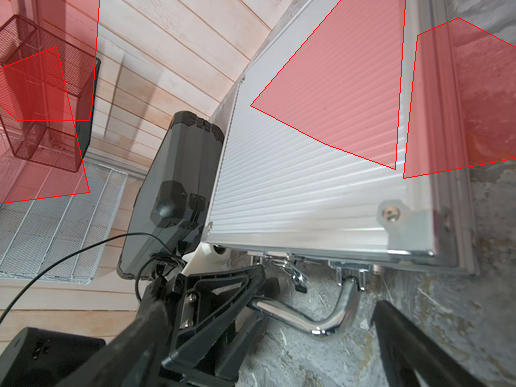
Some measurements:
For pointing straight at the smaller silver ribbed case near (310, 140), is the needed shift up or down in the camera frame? up
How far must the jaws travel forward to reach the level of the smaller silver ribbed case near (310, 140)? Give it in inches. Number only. 3.0
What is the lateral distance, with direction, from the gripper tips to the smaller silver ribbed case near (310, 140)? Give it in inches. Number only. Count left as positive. -0.9
